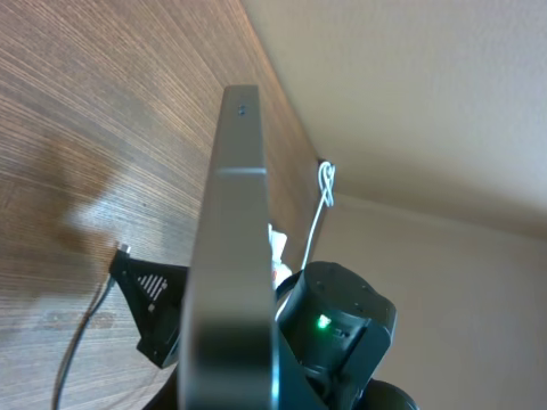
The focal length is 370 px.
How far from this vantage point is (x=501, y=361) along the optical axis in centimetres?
88.7

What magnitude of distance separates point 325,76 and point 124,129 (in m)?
0.329

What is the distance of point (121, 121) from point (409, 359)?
911 millimetres

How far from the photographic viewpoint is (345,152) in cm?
79.9

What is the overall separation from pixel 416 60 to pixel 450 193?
0.475 metres

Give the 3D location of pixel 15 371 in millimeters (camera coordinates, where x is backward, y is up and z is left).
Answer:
(-262, -127, 196)

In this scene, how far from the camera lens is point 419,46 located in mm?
423

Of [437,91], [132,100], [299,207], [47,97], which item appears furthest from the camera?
[299,207]

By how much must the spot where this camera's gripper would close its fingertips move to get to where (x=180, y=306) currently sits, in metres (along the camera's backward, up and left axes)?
(-0.182, -0.044, 0.062)

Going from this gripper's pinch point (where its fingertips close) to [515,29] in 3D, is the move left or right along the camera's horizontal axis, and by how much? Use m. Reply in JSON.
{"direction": "right", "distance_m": 0.237}

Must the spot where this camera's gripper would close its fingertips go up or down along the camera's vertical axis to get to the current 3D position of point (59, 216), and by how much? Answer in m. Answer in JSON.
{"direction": "up", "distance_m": 0.025}

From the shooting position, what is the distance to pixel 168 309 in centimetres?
28.2

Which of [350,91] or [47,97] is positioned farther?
[350,91]

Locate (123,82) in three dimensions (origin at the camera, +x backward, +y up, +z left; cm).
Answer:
(-29.7, 10.2, 12.5)

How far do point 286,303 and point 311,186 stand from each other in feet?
2.112

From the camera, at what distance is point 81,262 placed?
0.298m

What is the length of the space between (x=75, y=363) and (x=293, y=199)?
538 mm

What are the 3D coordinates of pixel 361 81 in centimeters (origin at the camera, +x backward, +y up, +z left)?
(-52.6, 17.3, -12.2)

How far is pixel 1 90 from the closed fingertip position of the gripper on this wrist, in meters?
0.221

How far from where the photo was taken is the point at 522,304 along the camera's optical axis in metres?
0.909

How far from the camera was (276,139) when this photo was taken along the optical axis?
62.2cm

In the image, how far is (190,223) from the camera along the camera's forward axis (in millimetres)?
440

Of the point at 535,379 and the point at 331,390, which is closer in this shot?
the point at 331,390

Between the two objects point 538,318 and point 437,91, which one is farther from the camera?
point 538,318

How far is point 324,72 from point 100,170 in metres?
0.355

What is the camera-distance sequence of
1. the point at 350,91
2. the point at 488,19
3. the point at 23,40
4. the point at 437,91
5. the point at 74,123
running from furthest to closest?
1. the point at 350,91
2. the point at 437,91
3. the point at 488,19
4. the point at 74,123
5. the point at 23,40

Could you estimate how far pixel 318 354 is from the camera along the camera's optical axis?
0.241 meters
